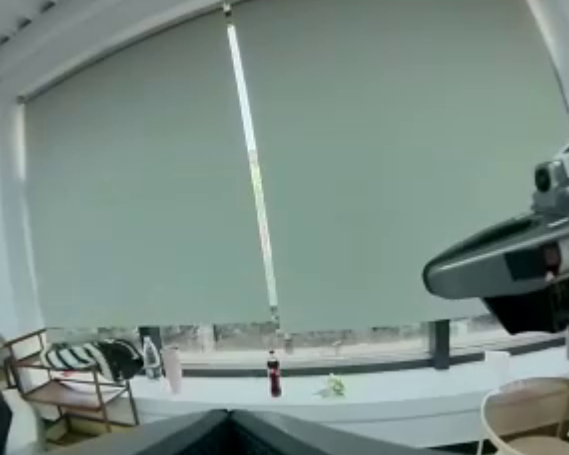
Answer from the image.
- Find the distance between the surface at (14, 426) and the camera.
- approx. 3.3 ft
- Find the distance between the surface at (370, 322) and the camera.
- approx. 4.7 ft
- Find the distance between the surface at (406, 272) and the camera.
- approx. 4.7 ft
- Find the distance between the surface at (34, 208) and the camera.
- approx. 5.8 ft
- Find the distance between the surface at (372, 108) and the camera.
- approx. 4.8 ft
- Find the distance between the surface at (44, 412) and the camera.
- approx. 4.9 ft
